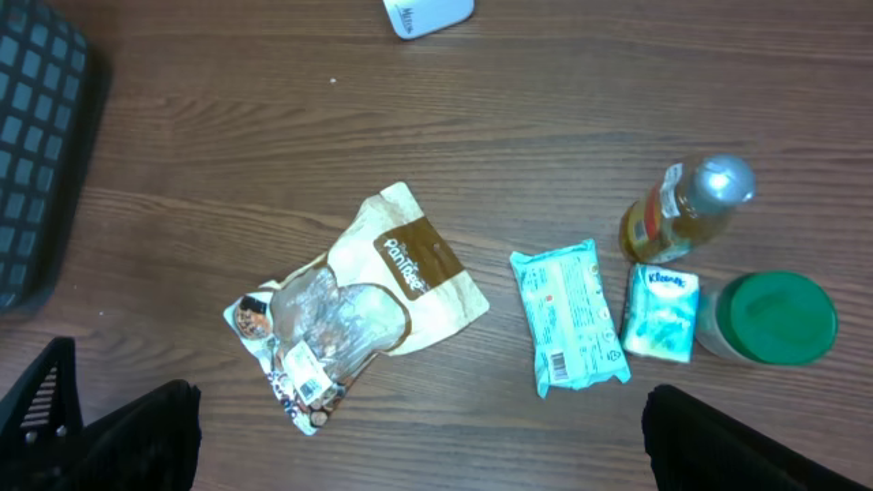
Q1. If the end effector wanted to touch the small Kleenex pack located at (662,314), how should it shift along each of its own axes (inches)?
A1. 7.5 to the right, 5.3 down, 9.4 forward

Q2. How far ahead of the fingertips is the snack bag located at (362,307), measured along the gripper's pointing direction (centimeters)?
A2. 28.1

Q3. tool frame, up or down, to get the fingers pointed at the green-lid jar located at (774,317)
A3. down

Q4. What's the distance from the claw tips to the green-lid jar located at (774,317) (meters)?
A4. 0.314

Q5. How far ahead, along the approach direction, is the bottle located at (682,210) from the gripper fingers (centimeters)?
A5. 19.1

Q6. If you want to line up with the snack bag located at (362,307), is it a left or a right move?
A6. left

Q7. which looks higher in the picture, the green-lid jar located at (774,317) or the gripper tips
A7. the green-lid jar located at (774,317)

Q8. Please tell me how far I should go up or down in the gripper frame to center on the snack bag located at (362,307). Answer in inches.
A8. 6.1 down

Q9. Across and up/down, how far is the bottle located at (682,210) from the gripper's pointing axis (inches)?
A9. 6.2 to the right, 1.0 down

